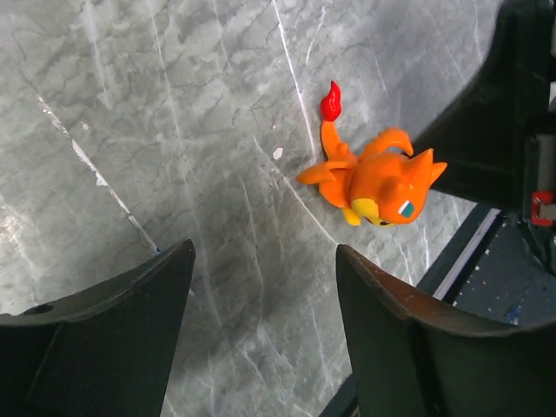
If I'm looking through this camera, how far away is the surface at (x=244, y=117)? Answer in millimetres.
186 mm
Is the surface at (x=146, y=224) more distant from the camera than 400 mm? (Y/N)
N
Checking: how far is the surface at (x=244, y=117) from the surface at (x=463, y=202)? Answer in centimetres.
19.9 cm
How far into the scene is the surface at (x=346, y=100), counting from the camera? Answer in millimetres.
225 mm
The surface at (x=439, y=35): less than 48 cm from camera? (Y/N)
Y
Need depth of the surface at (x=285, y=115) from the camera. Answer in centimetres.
20.0 cm
